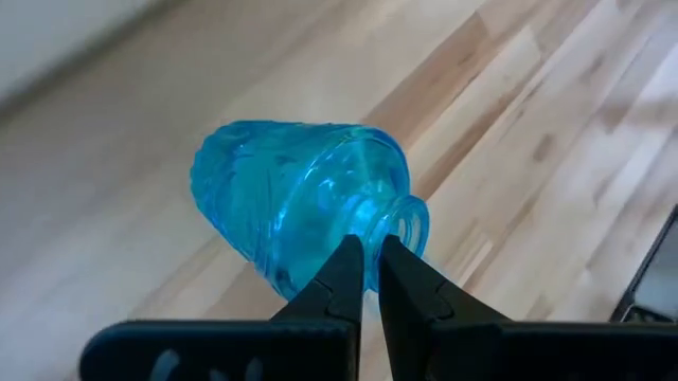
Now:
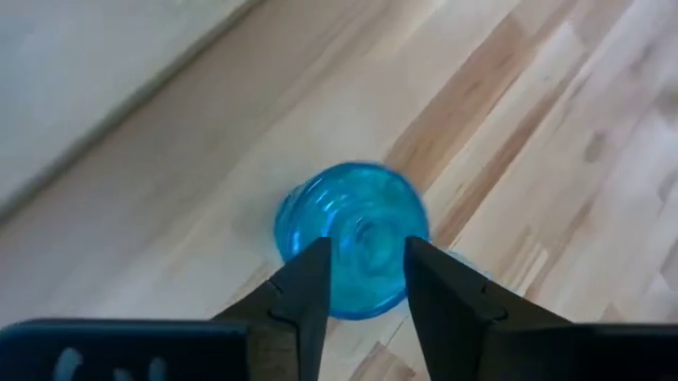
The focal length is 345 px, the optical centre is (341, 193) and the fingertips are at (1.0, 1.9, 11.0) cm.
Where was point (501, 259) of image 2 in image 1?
[449, 247]
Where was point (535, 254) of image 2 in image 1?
[480, 245]
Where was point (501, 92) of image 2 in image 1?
[462, 87]
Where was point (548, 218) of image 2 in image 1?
[494, 211]
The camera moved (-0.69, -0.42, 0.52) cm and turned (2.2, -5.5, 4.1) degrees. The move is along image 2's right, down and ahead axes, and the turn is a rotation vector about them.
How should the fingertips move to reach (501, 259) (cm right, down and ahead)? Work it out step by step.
Same point in image 1: (449, 247)
Lens distortion: small, but there's too little parallax to triangulate reliably
Depth by eye ≈ 28.2 cm
Right of the camera ≈ 13.2 cm
Down from the camera ≈ 5.5 cm
Offset = (right, down, depth) - fingertips = (13.2, 5.5, 28.2) - (1.0, 1.9, 11.0) = (12.2, 3.6, 17.2) cm
Would the fingertips close on that exact spot? no
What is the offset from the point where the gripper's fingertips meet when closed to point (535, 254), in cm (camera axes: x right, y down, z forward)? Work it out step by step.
Same point in image 1: (480, 245)
Lens distortion: small, but there's too little parallax to triangulate reliably
Depth by eye ≈ 29.5 cm
Right of the camera ≈ 16.8 cm
Down from the camera ≈ 5.3 cm
Offset = (right, down, depth) - fingertips = (16.8, 5.3, 29.5) - (1.0, 1.9, 11.0) = (15.8, 3.4, 18.5) cm
Would the fingertips close on that exact spot? no
